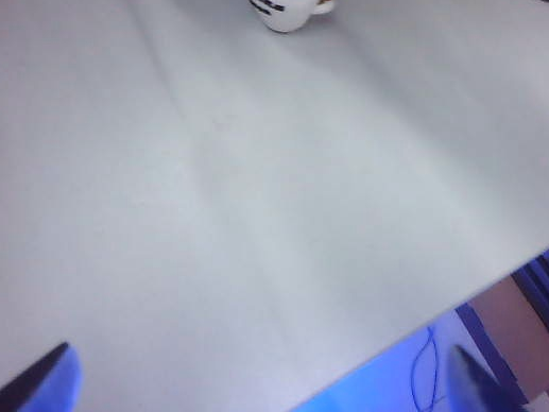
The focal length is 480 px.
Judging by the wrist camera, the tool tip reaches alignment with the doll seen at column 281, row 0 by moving up.
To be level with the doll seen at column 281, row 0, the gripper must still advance 245 mm.
